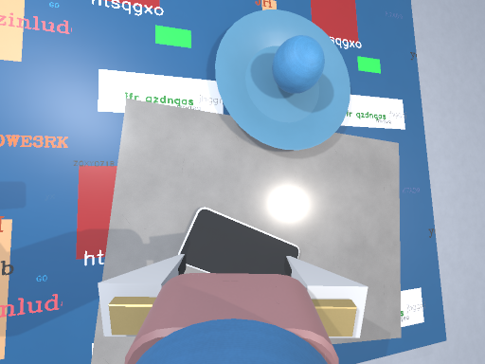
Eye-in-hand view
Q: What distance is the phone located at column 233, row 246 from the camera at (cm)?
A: 26.3cm or so.
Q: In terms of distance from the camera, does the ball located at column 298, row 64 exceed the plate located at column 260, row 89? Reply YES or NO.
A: NO
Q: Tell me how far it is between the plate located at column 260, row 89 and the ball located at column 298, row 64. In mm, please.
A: Close to 66mm.
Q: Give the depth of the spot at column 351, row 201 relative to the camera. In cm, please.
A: Approximately 31.9cm.
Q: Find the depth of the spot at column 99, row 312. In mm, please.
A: Looks like 231mm.
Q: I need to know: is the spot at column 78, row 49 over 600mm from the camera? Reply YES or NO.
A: NO
